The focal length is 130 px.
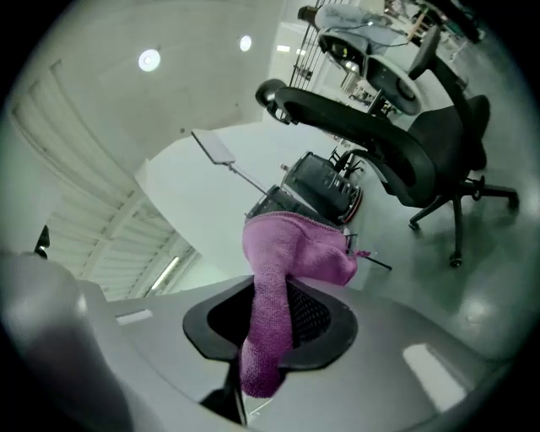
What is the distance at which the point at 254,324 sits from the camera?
0.256 feet

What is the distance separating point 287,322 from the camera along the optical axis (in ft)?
0.261

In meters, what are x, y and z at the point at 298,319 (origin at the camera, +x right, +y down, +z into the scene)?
(0.019, 0.078, 0.077)

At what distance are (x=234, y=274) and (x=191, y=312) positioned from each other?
0.942 m

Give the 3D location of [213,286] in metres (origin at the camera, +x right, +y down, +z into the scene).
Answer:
(-0.040, 0.051, 0.077)

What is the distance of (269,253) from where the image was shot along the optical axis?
10.6cm

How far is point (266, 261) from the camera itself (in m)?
0.101

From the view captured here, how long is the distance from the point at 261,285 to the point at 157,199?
1.314m

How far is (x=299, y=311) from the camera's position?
0.076 metres

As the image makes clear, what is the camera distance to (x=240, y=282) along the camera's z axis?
85mm

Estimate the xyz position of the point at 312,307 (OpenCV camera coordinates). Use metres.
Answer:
(0.025, 0.057, 0.065)

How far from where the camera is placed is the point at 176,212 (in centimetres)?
92.7

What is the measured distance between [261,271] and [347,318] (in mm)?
68

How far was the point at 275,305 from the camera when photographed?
0.084 metres

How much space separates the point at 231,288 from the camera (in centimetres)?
7.5

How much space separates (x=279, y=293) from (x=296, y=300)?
1.4 cm
